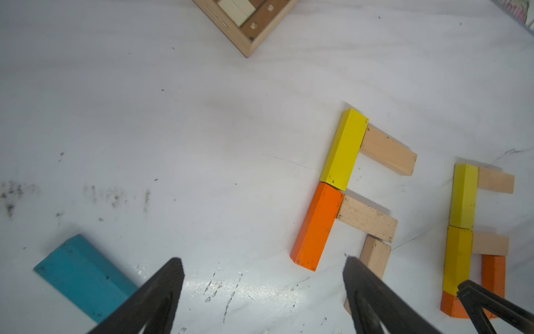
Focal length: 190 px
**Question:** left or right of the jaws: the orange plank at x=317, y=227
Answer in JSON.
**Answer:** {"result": "right"}

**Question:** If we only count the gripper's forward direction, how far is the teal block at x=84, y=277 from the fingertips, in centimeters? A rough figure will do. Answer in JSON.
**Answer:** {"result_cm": 3}

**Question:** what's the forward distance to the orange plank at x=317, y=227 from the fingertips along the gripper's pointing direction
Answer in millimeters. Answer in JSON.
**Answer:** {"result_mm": 94}

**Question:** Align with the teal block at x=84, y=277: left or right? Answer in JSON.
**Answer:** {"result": "left"}

